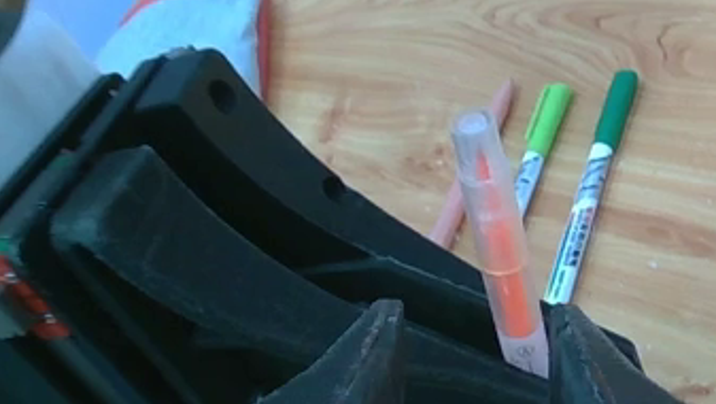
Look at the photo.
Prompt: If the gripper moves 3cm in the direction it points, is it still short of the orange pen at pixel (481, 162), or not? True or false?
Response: false

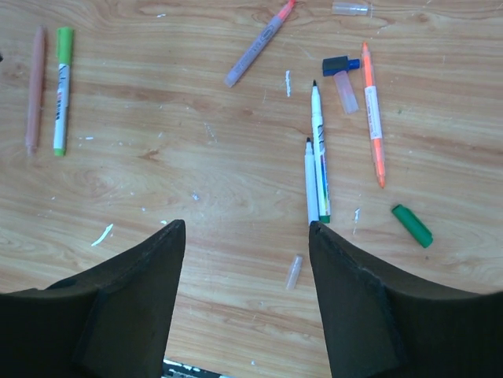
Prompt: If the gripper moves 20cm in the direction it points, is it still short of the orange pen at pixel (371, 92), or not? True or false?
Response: false

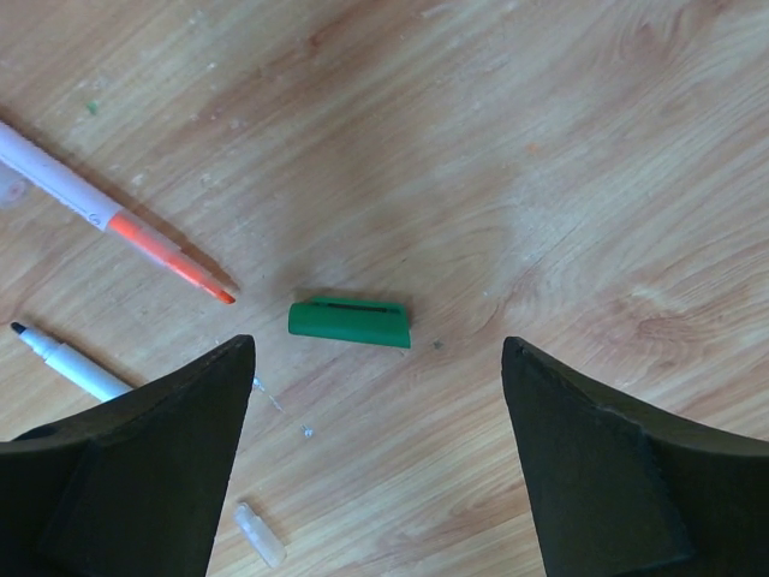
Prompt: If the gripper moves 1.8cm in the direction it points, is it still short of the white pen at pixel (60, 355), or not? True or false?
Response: false

